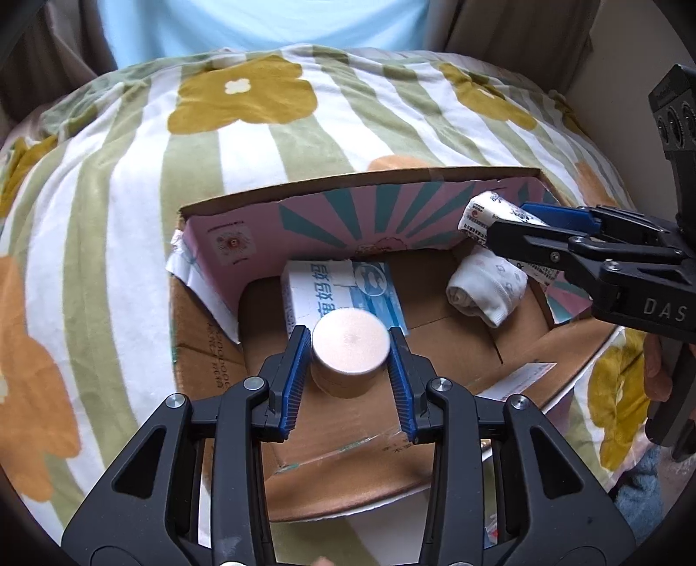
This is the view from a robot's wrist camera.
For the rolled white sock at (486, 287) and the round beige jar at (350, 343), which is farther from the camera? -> the rolled white sock
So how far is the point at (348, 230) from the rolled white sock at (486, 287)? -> 5.0 inches
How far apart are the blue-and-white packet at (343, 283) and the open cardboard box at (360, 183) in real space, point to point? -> 2.9 inches
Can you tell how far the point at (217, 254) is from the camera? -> 6.7 inches
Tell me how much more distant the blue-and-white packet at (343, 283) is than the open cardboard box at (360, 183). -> 1.1 inches
